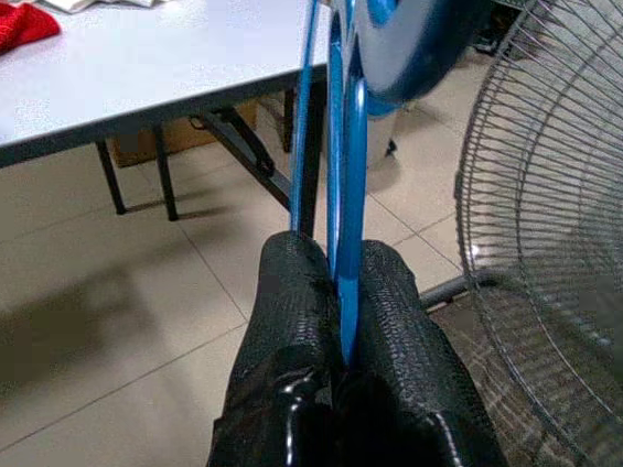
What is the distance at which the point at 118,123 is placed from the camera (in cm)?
32.5

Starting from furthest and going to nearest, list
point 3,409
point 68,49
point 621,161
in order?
point 3,409 → point 68,49 → point 621,161

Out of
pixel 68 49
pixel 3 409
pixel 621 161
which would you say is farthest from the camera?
pixel 3 409

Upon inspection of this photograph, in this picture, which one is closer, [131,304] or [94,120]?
[94,120]

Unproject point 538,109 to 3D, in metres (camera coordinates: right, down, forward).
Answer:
(0.165, -0.090, 0.320)

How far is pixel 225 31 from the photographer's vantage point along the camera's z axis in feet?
1.45

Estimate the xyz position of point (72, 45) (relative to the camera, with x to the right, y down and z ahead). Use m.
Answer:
(-0.226, -0.177, 0.400)

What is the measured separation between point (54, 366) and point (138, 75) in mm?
790

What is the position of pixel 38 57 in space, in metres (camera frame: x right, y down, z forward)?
(-0.244, -0.157, 0.378)

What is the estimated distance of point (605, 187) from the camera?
1.007ft

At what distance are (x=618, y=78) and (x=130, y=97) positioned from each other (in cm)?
34.3

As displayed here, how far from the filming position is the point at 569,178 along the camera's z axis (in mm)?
320

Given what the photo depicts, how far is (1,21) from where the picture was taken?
0.37m

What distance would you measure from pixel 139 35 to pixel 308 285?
44.1 centimetres

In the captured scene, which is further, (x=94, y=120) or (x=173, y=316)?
(x=173, y=316)

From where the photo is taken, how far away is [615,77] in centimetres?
28.3

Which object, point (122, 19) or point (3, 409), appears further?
point (3, 409)

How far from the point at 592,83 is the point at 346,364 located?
1.032ft

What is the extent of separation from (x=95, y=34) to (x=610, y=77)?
0.44 meters

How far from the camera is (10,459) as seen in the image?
31.48 inches

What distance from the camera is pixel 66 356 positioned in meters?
0.93

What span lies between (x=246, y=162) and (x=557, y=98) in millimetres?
441

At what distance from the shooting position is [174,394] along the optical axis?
2.922ft
